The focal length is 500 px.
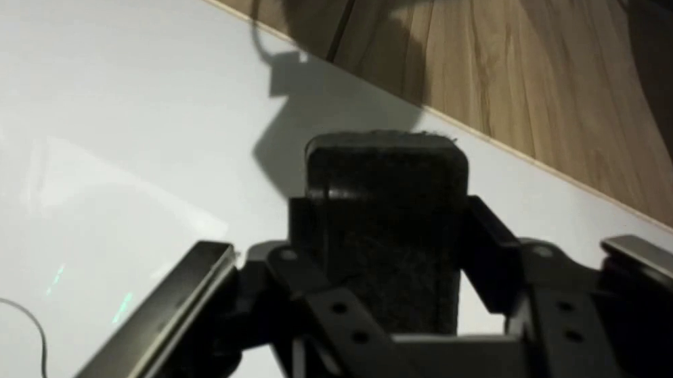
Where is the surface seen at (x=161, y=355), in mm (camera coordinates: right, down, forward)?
(-31, 30, 87)

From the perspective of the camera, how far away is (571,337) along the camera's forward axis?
0.093 m

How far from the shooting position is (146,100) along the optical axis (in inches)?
18.62

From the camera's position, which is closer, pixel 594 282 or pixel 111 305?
pixel 594 282

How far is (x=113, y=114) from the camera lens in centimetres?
44.8

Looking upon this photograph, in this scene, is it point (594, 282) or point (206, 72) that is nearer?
point (594, 282)

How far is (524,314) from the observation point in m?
0.108

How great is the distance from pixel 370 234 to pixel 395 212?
1.0cm

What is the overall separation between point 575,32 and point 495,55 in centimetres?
30.2

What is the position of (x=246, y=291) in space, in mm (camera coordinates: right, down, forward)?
(-21, 24, 116)

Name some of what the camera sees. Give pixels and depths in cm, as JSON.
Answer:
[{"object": "chunky black block", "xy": [392, 230], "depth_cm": 15.8}]

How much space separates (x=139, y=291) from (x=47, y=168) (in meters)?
0.130

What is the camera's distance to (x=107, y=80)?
18.37 inches

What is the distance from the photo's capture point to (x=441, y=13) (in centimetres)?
82.2

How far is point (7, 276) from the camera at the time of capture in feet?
1.083

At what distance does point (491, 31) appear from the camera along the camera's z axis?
0.863m

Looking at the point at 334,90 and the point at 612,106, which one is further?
the point at 612,106

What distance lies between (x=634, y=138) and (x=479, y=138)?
1.133 ft
